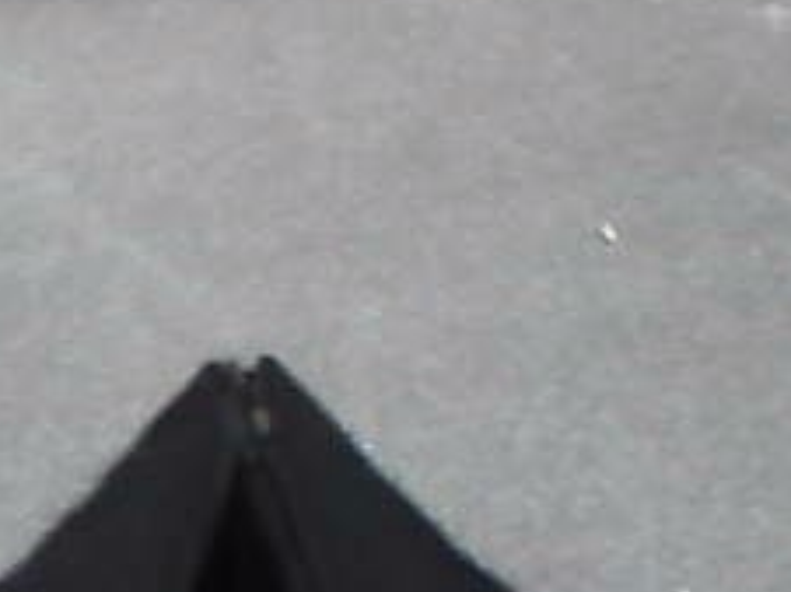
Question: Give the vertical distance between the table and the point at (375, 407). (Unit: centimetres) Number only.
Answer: 0.0

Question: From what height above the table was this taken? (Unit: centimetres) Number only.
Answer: 20.4

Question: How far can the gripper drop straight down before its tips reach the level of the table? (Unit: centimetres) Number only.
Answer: 10.8

